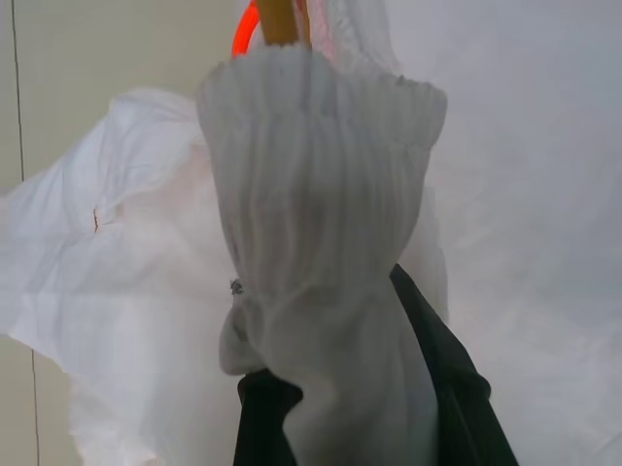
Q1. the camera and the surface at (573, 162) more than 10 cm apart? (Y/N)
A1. Y

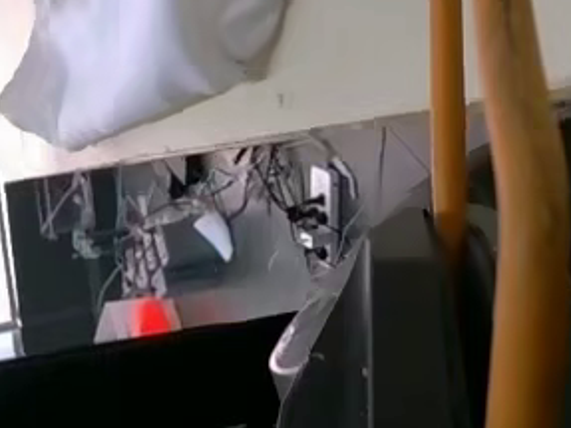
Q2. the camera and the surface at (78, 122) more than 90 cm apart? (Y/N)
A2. N

